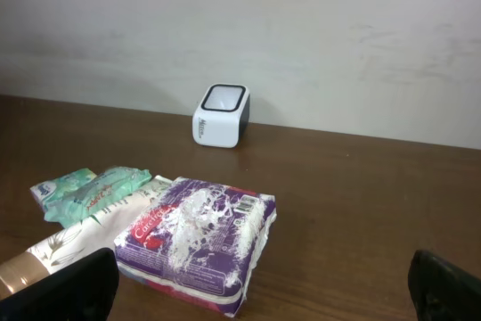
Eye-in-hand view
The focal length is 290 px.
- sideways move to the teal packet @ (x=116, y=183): 0.181 metres left
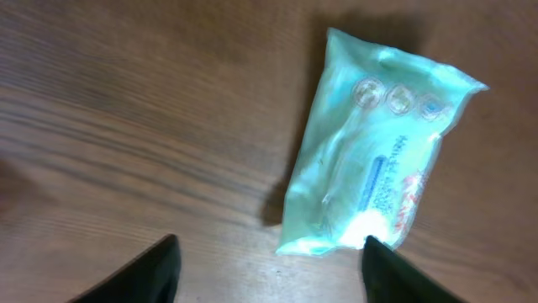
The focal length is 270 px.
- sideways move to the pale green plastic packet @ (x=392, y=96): 0.060 metres right
